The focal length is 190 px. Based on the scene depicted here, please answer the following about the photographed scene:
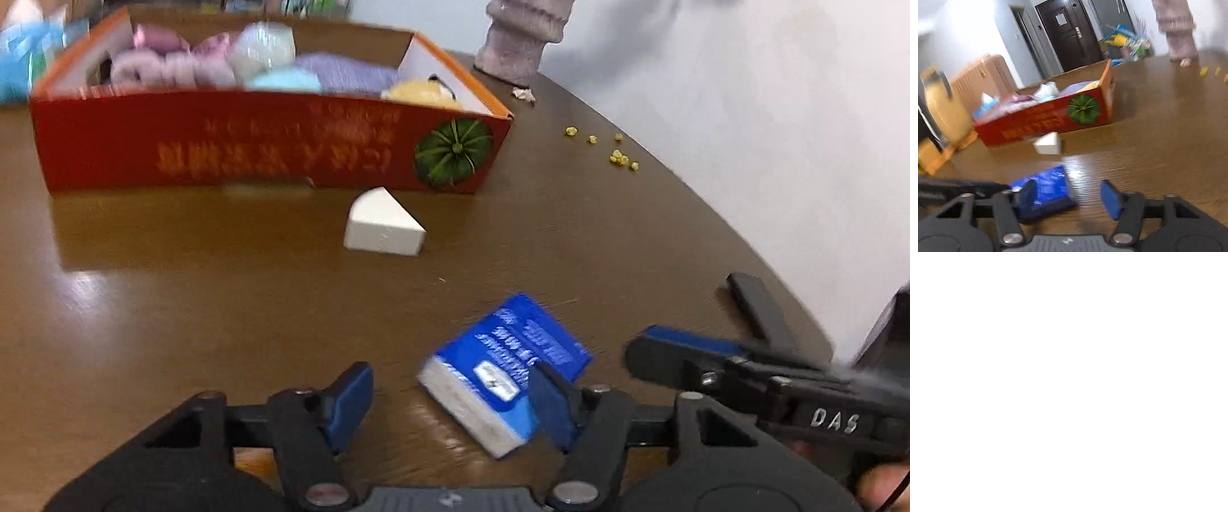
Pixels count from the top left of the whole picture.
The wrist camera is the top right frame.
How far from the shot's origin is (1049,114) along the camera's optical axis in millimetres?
339

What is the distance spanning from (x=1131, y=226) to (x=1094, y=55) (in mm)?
4920

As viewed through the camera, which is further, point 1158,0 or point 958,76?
point 958,76

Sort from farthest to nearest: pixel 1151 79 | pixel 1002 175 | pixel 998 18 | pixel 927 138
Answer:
pixel 998 18 → pixel 927 138 → pixel 1151 79 → pixel 1002 175

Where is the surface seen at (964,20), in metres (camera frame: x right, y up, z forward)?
(-1.847, 1.866, 2.456)

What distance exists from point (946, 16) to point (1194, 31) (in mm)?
3742

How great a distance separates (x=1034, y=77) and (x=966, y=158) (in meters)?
3.206

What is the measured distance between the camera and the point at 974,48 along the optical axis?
2.697m

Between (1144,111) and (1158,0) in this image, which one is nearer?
(1144,111)

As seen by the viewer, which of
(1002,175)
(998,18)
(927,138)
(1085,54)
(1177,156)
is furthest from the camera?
(1085,54)

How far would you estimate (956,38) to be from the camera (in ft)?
8.645

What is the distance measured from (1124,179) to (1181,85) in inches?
10.81

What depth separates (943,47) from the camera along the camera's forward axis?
274.3cm

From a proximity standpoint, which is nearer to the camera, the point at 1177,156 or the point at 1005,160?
the point at 1177,156

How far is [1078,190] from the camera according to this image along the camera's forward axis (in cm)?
21.2

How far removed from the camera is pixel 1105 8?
8.327 feet

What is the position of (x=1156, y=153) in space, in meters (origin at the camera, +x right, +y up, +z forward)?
(0.104, -0.033, 0.216)

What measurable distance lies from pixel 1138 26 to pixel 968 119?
239.0 centimetres

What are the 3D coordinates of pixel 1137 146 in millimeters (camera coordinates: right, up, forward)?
(86, -27, 241)

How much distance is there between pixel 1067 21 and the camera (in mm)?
4257

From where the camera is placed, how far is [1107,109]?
309 millimetres

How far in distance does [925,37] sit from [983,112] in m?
3.882

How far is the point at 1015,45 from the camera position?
298.8 centimetres
